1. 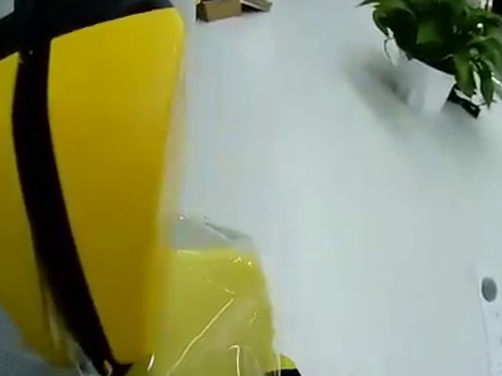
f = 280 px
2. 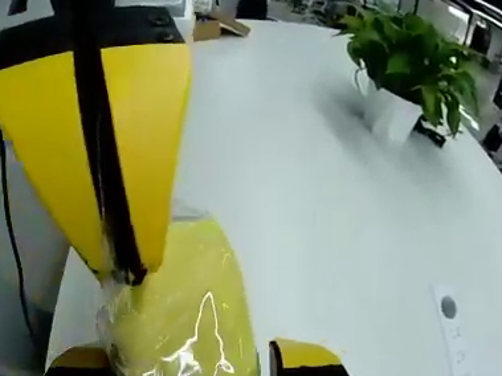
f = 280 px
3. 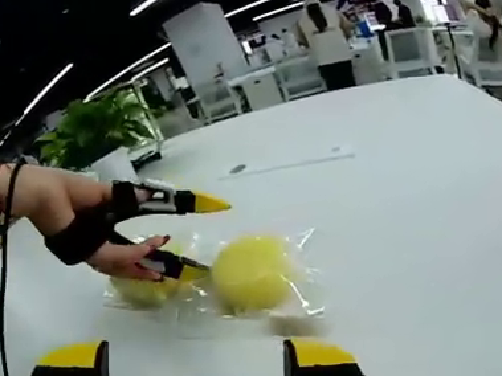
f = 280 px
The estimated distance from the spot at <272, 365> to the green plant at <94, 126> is 77.1 centimetres.
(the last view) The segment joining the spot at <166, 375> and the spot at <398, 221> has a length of 29.4 centimetres.
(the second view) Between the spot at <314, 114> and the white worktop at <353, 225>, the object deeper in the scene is the spot at <314, 114>.
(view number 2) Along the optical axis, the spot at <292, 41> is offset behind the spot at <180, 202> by 73.9 centimetres.
